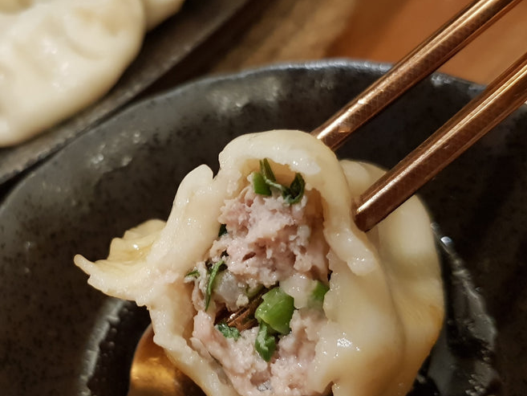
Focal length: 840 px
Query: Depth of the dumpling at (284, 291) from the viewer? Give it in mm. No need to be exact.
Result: approximately 128 mm
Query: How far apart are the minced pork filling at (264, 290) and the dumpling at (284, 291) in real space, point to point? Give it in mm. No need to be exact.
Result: approximately 3 mm
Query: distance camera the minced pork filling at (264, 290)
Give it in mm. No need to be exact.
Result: approximately 130 mm
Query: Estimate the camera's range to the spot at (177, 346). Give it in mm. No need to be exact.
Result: approximately 133 mm
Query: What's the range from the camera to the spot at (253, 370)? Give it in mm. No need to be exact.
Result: approximately 131 mm
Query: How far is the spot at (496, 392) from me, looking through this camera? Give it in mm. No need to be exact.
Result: approximately 143 mm
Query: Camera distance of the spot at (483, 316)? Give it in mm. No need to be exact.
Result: approximately 151 mm
